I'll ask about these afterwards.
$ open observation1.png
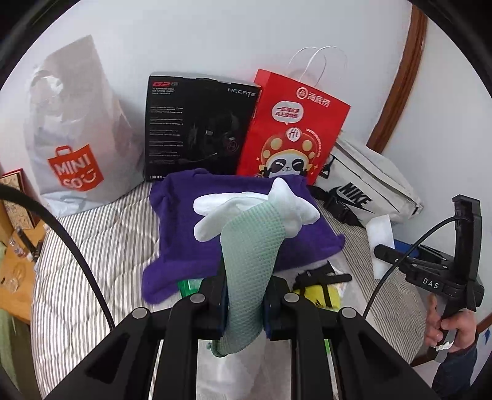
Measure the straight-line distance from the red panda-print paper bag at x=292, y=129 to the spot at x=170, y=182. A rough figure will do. approximately 284 mm
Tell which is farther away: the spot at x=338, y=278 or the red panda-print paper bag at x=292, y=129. the red panda-print paper bag at x=292, y=129
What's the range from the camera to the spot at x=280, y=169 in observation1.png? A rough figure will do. approximately 441 mm
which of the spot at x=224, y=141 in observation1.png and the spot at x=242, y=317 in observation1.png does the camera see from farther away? the spot at x=224, y=141 in observation1.png
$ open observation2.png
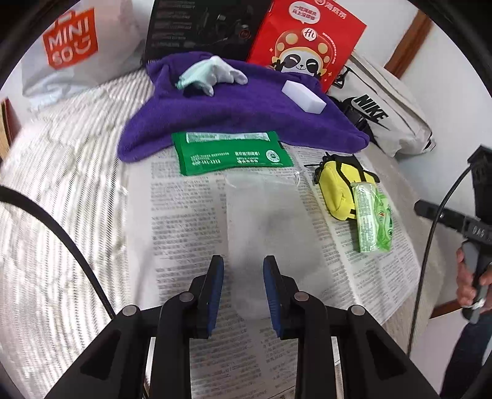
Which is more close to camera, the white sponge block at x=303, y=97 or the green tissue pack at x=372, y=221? the green tissue pack
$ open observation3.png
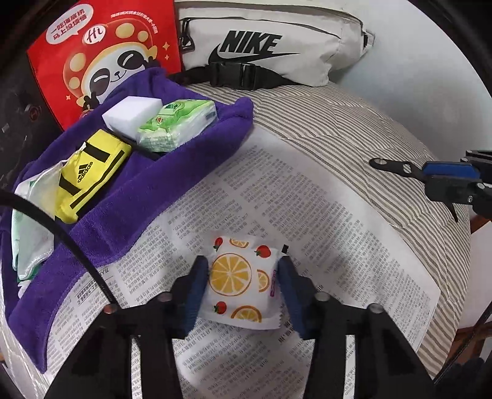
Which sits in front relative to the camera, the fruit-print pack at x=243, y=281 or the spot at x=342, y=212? the fruit-print pack at x=243, y=281
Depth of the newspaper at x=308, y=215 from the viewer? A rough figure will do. approximately 141 mm
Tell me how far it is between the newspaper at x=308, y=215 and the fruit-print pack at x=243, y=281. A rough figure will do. approximately 71 mm
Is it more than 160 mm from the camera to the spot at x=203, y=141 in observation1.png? yes
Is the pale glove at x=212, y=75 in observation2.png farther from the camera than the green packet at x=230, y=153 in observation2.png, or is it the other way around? the pale glove
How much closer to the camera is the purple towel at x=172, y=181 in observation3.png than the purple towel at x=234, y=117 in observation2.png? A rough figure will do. 48 mm
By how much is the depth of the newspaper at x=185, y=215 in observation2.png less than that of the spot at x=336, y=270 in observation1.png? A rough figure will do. 202 mm
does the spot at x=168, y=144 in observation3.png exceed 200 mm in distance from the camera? no
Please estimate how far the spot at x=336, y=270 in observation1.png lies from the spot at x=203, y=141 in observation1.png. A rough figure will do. approximately 377 mm
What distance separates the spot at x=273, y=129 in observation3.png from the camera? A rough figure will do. approximately 195 mm
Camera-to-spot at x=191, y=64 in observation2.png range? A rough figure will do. approximately 249 mm
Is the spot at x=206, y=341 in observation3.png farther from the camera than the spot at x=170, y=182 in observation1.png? no
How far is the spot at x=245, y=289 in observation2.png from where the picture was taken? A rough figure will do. approximately 124 mm
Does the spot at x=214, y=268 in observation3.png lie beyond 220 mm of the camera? no
